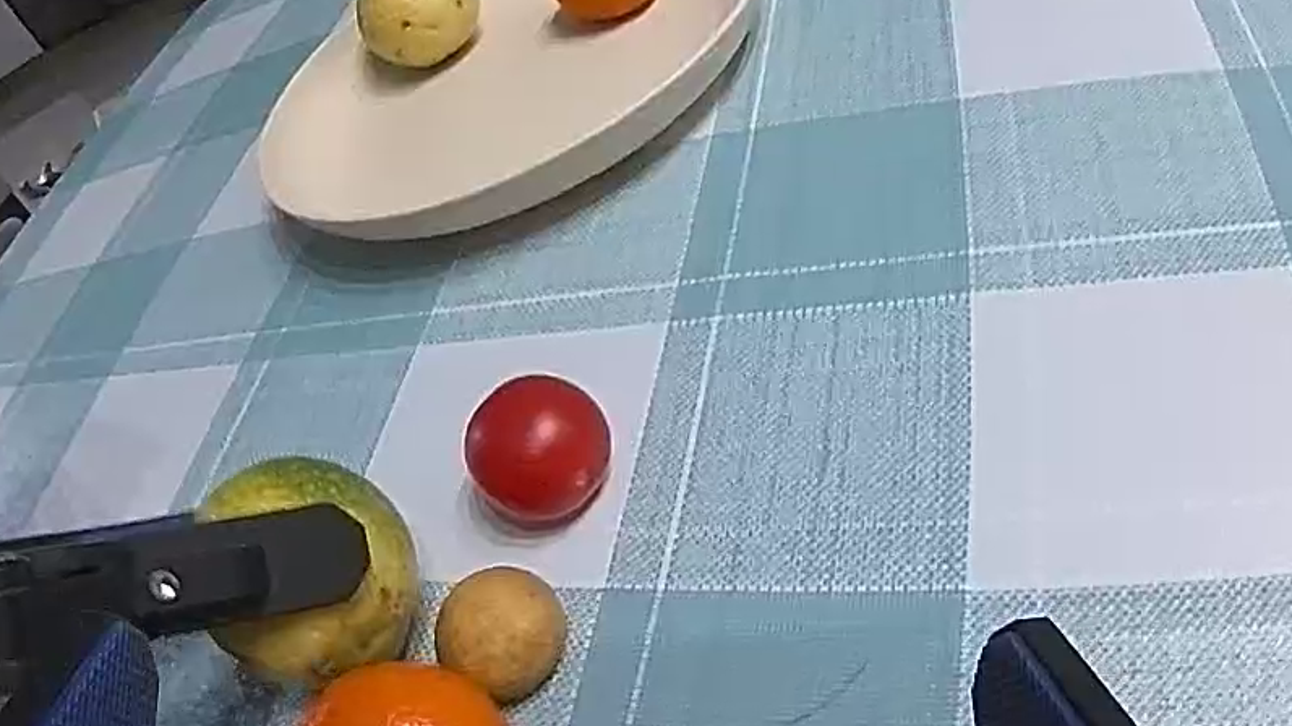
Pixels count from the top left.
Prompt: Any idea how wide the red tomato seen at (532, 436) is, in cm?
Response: 3.1 centimetres.

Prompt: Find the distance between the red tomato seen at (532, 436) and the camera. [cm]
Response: 20.5 centimetres.

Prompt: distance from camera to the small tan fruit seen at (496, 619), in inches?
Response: 7.2 inches.

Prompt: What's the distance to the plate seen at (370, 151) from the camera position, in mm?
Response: 367 millimetres.

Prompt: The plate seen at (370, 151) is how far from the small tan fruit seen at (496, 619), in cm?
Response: 23.1 centimetres.

